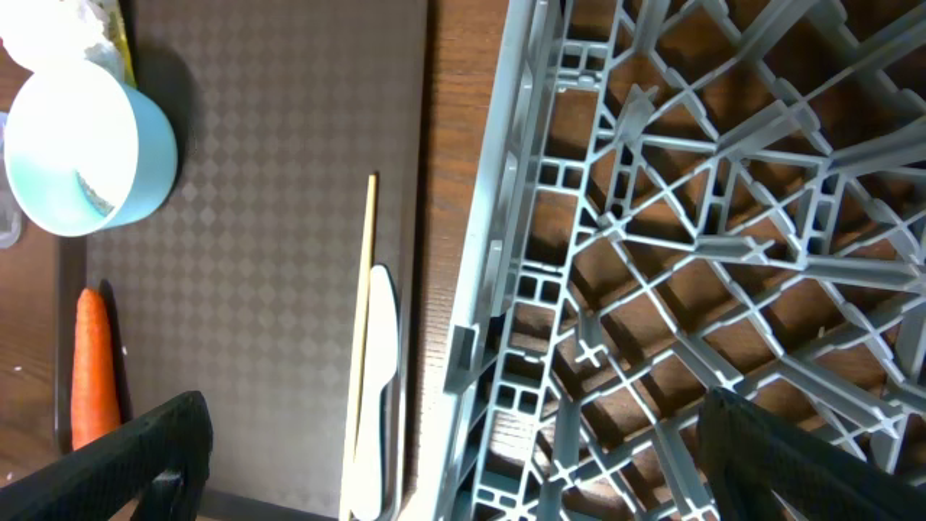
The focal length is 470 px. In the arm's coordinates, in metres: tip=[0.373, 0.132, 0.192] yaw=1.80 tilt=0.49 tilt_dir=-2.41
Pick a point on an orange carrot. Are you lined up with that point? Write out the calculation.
Orange carrot: pixel (94, 404)
Spot straight below the gripper: (540, 315)
Gap right in the image ≈ -0.333 m
Gap up in the image ≈ -0.079 m
Image right, in the arm's axes = (cos(yaw), sin(yaw)) = (cos(1.80), sin(1.80)) = (-0.227, 0.974)
Image up, in the arm's axes = (-sin(yaw), cos(yaw)) = (-0.974, -0.227)
Move = gap right × image right + gap up × image up = -0.333 × (-0.227, 0.974) + (-0.079) × (-0.974, -0.227) = (0.153, -0.306) m
New position = tip + move = (0.373, 0.132) + (0.153, -0.306) = (0.526, -0.174) m
Distance to move = √(0.153² + (-0.306)²) = 0.342 m
Lined up (within 0.02 m)? 0.342 ≥ 0.02, so no
